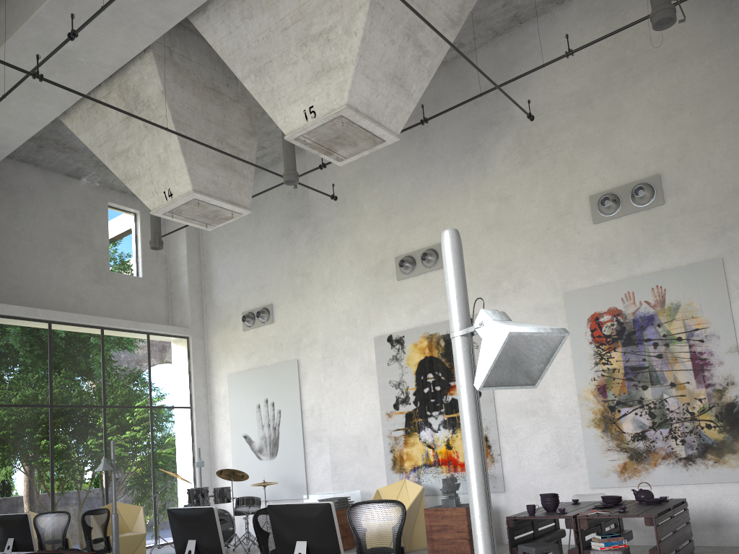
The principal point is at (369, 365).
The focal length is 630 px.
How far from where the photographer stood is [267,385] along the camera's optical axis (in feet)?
47.6

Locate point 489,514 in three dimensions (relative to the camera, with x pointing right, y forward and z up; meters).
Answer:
(0.29, 1.53, -0.36)

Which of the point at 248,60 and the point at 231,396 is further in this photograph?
the point at 231,396

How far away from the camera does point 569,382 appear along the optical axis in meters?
9.83

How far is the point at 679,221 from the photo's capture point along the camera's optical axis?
9024 mm

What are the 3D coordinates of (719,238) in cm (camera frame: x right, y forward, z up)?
(480, 870, 174)

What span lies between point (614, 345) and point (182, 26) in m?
8.34

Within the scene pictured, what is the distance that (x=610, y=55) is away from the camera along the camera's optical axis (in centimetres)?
976

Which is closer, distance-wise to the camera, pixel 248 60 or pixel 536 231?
pixel 248 60

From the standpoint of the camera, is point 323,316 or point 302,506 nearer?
point 302,506

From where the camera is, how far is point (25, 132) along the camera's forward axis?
443 inches

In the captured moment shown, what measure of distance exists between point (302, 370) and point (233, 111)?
5.52 metres

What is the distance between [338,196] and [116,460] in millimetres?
23175

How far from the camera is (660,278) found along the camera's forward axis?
29.9 ft

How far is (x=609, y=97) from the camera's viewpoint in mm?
9739

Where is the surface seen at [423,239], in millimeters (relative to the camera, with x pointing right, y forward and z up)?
(1001, 11644, 2316)

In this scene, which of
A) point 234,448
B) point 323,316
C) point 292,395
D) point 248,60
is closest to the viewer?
point 248,60

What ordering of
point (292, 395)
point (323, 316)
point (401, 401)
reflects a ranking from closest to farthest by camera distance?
point (401, 401)
point (323, 316)
point (292, 395)

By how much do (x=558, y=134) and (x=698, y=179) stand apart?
7.59ft

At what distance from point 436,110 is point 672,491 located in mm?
7642

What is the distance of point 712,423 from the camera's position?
859 cm

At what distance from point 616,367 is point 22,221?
12241 mm

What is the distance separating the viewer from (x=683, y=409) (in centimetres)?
882
